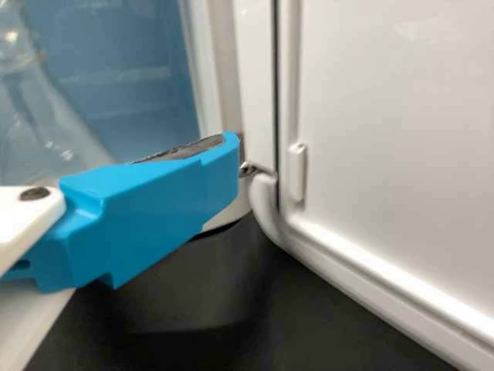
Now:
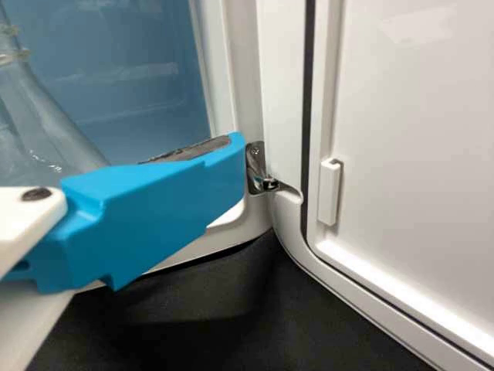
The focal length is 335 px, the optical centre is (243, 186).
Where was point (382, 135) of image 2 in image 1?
[334, 122]
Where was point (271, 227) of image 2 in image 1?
[250, 207]
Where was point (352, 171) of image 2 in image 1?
[315, 155]
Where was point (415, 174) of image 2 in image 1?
[359, 152]
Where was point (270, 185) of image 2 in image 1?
[248, 171]
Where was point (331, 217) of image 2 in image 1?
[299, 194]
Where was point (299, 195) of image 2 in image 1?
[273, 178]
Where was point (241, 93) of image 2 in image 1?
[223, 90]
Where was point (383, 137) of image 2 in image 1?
[335, 123]
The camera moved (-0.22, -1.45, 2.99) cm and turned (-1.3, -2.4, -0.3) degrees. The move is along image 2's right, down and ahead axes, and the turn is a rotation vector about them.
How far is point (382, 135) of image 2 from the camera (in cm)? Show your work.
Match in image 1: (334, 122)
Lens distortion: small
Corrected for the turn = (334, 122) rotated by (1.3, 2.4, 0.3) degrees = (350, 114)
Parallax in x = 350 - 382 = -32 px
Pixels from centre = 350 - 243 = 107 px
Depth = (focal length * move right - pixels from centre * move ahead) / parallax = (335 * (-0.22) - 107 * 2.99) / (-32) = (-73.7 - 319.93) / (-32) = -393.63 / (-32) = 12.3 cm
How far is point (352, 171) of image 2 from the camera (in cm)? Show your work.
Match in image 1: (315, 155)
Lens distortion: small
Corrected for the turn = (315, 155) rotated by (1.3, 2.4, 0.3) degrees = (330, 147)
Parallax in y = 147 - 171 = -24 px
Pixels from centre = 147 - 186 = -39 px
Depth = (focal length * move down - pixels from centre * move ahead) / parallax = (335 * (-1.45) - (-39) * 2.99) / (-24) = (-485.75 - (-116.61)) / (-24) = -369.14 / (-24) = 15.4 cm
